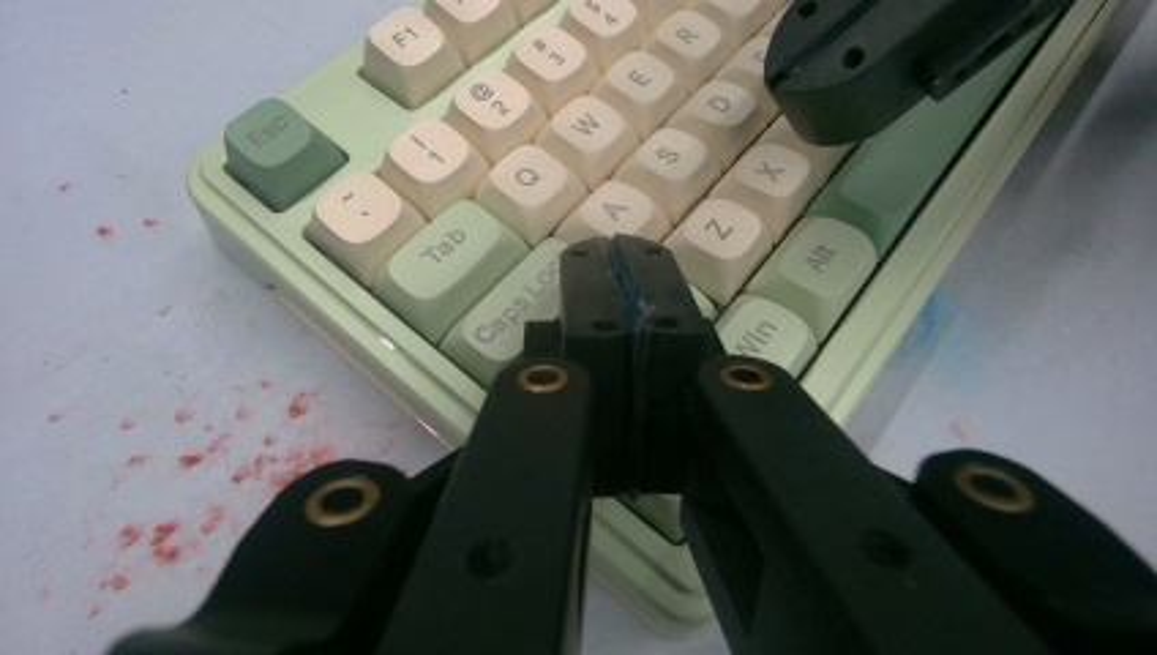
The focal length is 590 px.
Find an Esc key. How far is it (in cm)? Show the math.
Location: (271, 135)
Edge pixels: (246, 189), (308, 120)
Size in the image = √((308 - 246)² + (189 - 120)²) = 93 px
Actual size ≈ 1.9 cm
Depth = focal length × actual size / size in the image = 590 × 1.9 / 93 = 12.1 cm
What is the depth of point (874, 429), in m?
0.12
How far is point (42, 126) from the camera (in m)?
0.18
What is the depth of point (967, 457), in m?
0.06
